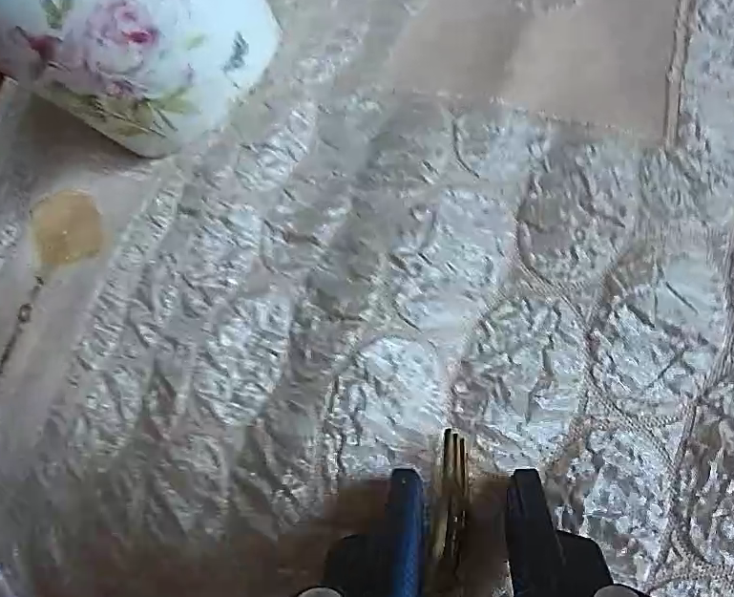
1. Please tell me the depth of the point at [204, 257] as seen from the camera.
194 millimeters
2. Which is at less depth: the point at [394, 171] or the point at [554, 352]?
the point at [554, 352]
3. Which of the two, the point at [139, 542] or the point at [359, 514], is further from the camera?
the point at [139, 542]
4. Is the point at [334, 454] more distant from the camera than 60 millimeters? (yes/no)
yes
